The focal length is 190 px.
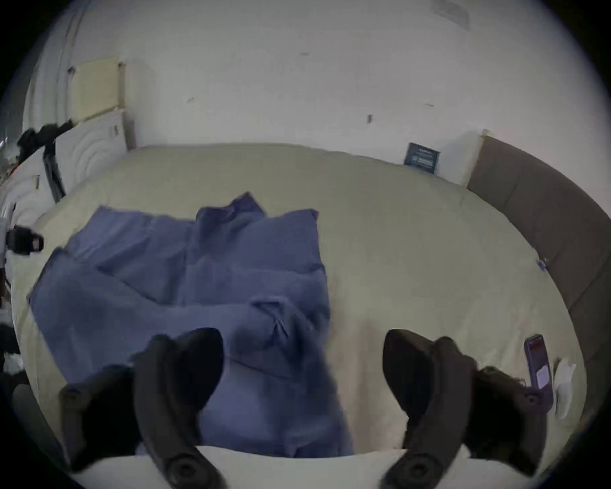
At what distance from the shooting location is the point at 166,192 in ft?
1.196

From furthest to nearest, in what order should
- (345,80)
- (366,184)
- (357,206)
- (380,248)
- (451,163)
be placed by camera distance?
(451,163)
(345,80)
(366,184)
(357,206)
(380,248)

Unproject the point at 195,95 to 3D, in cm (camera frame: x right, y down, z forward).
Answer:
(-60.6, -82.3, 71.6)

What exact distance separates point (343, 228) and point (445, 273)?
186mm

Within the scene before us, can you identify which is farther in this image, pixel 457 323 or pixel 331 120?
pixel 331 120

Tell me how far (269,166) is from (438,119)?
835 mm

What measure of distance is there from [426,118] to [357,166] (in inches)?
19.89

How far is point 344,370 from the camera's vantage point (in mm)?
148

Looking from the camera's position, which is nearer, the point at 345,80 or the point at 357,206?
the point at 357,206

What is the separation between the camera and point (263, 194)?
37.8 centimetres

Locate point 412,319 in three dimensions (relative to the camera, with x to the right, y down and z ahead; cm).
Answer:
(12.5, 8.8, 18.9)

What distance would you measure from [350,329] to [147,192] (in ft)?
1.766

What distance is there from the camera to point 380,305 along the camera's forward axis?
203 millimetres

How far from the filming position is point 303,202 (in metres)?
0.367

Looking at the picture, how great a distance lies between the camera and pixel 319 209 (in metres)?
0.353

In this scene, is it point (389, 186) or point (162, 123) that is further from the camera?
point (162, 123)

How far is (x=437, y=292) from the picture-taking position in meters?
0.219

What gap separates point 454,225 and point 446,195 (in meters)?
0.237

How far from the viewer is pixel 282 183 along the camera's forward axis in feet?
1.408

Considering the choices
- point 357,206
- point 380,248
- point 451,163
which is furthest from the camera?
point 451,163

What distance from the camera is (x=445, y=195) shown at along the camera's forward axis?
0.522 meters

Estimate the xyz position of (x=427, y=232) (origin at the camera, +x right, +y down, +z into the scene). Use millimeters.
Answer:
(243, -23, 328)

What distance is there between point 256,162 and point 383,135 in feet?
2.012
